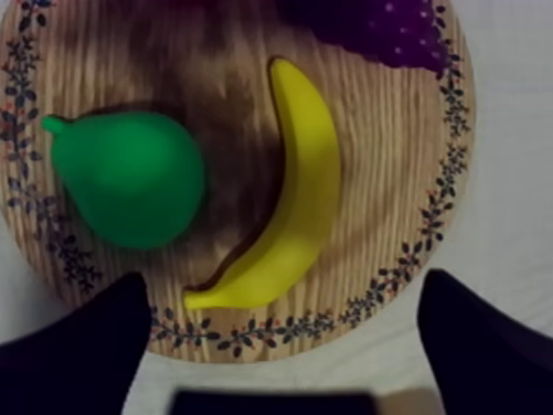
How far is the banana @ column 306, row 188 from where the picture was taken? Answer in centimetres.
21.8 cm.

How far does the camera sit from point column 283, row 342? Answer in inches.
10.3 in.

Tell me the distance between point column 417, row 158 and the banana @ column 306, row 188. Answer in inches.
3.6 in.

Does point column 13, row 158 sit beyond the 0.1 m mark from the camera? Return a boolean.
True

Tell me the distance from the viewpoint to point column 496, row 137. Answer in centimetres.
29.2 cm.

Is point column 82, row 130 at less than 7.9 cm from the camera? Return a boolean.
False

